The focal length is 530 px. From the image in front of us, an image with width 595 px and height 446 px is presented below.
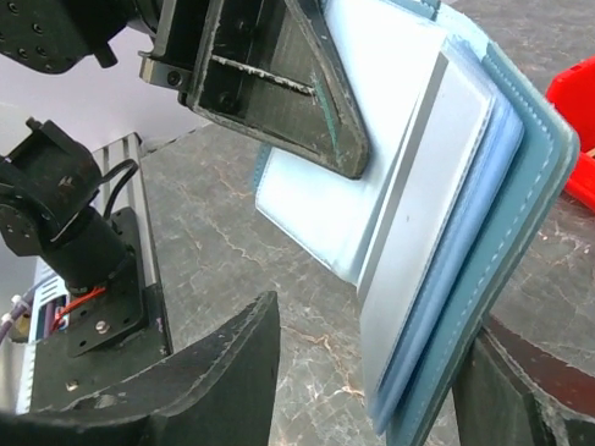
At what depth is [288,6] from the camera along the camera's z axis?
0.195m

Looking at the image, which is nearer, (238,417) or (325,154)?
(238,417)

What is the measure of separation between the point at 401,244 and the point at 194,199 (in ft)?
1.561

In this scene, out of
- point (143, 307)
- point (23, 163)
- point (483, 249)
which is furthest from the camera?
point (143, 307)

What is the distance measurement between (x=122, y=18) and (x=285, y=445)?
0.876ft

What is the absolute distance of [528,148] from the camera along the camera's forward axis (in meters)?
0.096

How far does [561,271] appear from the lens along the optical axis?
33.9 centimetres

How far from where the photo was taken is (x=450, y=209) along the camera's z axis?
0.372 ft

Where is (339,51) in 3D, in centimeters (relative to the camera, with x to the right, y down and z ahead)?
(1.6, -6.3, 19.6)

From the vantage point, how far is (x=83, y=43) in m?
0.302

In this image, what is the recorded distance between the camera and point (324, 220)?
20.1 centimetres

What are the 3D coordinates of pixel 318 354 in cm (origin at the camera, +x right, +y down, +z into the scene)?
(1.6, 9.3, 37.2)

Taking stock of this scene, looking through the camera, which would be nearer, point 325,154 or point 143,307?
point 325,154

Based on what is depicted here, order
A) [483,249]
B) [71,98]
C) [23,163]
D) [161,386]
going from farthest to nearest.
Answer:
[71,98] → [23,163] → [483,249] → [161,386]

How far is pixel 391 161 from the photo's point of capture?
0.172m

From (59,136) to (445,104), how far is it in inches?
16.22

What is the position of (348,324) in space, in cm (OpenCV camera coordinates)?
(3.8, 7.4, 38.1)

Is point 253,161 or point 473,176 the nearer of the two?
point 473,176

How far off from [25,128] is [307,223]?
13.04 inches

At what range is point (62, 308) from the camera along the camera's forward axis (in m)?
0.530

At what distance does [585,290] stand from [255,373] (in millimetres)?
289

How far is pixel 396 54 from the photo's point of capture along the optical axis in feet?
0.564

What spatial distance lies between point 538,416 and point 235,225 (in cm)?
47.6
